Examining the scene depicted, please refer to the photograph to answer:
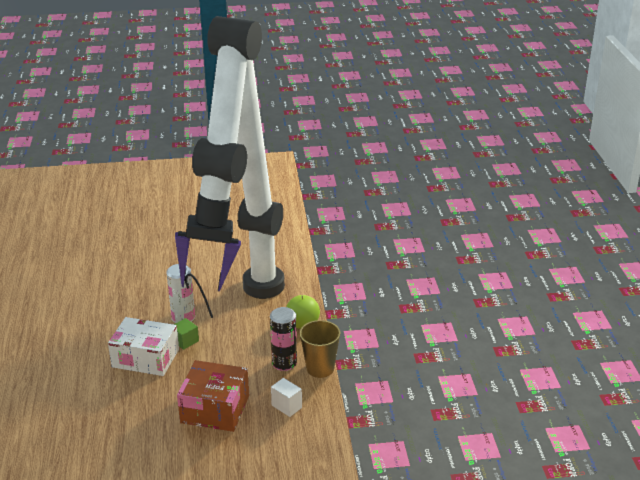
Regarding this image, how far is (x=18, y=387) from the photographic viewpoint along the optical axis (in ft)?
6.61

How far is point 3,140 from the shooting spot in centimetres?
482.1

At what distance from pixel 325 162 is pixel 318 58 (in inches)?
48.74

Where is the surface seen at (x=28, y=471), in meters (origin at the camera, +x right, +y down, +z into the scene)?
(-0.541, 0.430, 1.820)

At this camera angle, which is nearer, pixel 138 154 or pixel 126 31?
pixel 138 154

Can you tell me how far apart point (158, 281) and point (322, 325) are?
1.593 ft

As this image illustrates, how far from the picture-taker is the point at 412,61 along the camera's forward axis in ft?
18.38

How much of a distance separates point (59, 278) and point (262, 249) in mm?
512

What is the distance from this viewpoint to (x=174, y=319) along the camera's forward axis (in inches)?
85.69

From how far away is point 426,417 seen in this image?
3181 millimetres

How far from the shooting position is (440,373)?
3360mm

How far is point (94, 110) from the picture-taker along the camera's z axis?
16.718 feet

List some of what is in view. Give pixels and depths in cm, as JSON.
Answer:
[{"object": "block", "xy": [286, 397], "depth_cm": 191.3}, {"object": "can", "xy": [283, 338], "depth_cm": 199.6}]

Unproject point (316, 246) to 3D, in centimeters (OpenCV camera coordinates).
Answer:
(-1.4, 2.7, 402.0)

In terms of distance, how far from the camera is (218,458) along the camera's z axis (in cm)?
184.4

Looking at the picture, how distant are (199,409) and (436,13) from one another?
4.79 m

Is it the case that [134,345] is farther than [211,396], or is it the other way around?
[134,345]

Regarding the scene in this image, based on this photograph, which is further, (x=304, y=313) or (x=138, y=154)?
(x=138, y=154)
